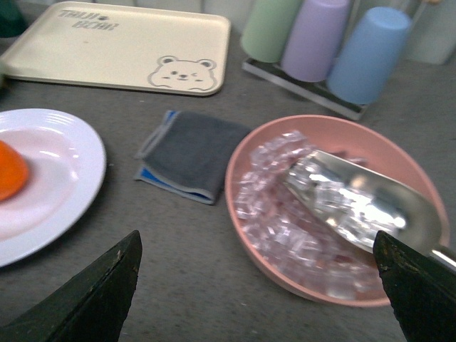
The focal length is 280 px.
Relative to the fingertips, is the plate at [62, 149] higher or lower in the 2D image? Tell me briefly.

The plate at [62, 149] is higher in the 2D image.

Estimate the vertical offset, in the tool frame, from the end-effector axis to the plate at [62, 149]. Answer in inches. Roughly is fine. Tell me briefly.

The gripper should go 4 inches down.

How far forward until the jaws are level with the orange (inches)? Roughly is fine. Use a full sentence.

In the gripper's forward direction, the gap from the tips to the orange measures 8 inches.

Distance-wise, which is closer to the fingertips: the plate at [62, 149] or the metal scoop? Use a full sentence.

Given the plate at [62, 149] and the metal scoop, the closer one to the gripper is the metal scoop.

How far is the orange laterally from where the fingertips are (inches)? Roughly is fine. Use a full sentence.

The left/right displacement of the orange relative to the tool tip is 10 inches to the left.

